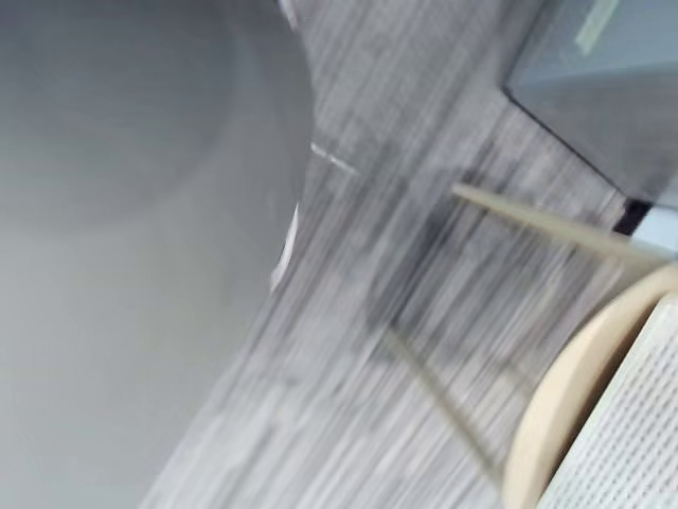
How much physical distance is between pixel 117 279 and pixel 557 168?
39.89 inches

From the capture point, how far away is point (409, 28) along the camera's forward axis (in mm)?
679

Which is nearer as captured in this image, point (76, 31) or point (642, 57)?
point (76, 31)

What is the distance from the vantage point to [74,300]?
9.8 centimetres

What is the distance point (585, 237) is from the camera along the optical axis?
1.555 ft

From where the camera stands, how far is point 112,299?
10.9cm

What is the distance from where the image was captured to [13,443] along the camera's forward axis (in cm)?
8.2

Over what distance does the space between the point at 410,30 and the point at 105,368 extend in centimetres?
80.9

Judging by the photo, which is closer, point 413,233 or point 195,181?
point 195,181

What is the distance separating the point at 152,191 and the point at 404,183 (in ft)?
1.995

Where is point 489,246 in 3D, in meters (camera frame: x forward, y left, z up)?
(0.779, -0.345, 0.044)

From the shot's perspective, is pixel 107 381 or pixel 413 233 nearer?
pixel 107 381

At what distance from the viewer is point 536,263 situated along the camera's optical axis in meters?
0.838

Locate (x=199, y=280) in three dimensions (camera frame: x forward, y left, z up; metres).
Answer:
(0.138, 0.064, -0.007)

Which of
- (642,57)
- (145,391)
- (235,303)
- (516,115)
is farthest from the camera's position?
(516,115)

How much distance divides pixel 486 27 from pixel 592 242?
612 millimetres

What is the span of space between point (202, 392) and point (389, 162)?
1.927 ft

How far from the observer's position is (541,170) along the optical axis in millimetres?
833

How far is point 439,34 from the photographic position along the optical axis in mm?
709

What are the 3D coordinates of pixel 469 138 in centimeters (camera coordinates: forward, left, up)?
(74.0, -28.1, 29.0)

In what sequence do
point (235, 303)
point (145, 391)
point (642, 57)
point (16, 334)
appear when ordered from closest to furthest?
point (16, 334)
point (145, 391)
point (235, 303)
point (642, 57)

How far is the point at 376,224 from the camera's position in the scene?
25.88 inches

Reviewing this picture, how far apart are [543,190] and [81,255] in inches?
37.96
